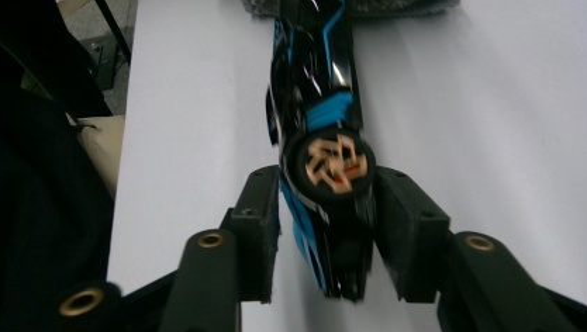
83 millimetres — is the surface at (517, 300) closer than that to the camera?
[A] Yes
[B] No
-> [A] Yes
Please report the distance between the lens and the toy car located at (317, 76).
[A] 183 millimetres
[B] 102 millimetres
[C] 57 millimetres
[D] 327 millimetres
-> [B] 102 millimetres
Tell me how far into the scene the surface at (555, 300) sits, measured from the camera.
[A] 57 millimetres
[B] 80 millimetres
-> [A] 57 millimetres
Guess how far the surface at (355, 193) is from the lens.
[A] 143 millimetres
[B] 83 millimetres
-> [B] 83 millimetres
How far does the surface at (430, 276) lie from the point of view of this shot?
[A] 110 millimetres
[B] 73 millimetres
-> [B] 73 millimetres
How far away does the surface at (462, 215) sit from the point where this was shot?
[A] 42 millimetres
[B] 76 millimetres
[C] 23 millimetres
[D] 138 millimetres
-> [D] 138 millimetres
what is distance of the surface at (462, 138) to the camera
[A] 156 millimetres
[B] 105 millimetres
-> [A] 156 millimetres
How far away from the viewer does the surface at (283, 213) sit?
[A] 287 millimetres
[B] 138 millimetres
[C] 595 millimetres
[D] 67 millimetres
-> [B] 138 millimetres
